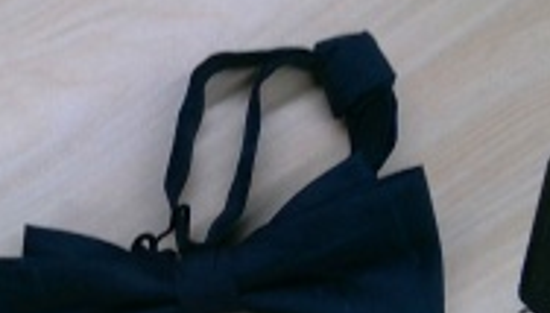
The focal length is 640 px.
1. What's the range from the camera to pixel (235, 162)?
approx. 0.198 m
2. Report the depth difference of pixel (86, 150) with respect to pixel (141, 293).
approx. 0.034 m
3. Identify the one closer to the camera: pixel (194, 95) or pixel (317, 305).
pixel (317, 305)
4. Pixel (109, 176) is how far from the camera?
approx. 0.194 m
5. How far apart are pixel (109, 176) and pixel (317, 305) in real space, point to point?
approx. 0.074 m
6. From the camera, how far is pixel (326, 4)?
approx. 0.215 m
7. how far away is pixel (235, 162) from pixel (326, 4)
approx. 0.061 m
